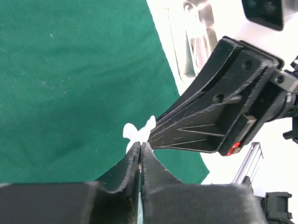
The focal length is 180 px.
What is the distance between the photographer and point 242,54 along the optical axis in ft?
0.470

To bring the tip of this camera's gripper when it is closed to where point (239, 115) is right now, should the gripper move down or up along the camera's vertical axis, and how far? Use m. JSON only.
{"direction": "up", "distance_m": 0.023}

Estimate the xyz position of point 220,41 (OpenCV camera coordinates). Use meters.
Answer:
(0.062, -0.065, 0.162)

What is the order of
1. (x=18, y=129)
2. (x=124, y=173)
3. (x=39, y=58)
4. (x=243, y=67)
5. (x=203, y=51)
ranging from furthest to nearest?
(x=203, y=51)
(x=39, y=58)
(x=18, y=129)
(x=243, y=67)
(x=124, y=173)

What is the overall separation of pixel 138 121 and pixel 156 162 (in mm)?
217

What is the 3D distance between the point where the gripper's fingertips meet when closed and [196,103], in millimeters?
59

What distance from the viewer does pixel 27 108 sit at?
202mm

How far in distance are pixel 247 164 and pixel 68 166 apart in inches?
24.08

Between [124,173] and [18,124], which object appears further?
[18,124]

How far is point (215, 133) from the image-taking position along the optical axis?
0.176 metres

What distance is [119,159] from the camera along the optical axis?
27.8cm

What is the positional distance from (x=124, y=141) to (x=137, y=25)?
0.216 meters

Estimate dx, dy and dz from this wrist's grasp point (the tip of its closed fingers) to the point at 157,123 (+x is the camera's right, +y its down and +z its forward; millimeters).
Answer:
(13, -16, 20)

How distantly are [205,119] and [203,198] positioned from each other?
0.482 feet

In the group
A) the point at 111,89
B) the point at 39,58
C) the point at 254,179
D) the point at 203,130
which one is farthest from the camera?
the point at 254,179

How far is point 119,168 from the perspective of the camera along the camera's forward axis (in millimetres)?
90

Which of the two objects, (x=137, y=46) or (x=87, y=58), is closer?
(x=87, y=58)

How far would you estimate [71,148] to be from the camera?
231 millimetres

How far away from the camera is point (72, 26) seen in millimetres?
250

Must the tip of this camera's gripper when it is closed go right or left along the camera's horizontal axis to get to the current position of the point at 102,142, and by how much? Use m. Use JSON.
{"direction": "left", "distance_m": 0.063}

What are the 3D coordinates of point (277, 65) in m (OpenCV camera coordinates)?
(0.097, -0.036, 0.138)

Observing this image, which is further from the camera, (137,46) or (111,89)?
(137,46)

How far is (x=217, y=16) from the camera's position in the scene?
506 millimetres

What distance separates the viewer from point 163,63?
0.379 m

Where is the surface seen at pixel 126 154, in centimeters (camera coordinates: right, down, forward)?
(-1.5, 2.5, 11.1)

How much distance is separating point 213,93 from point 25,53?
0.695 feet

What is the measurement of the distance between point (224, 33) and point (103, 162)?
1.633ft
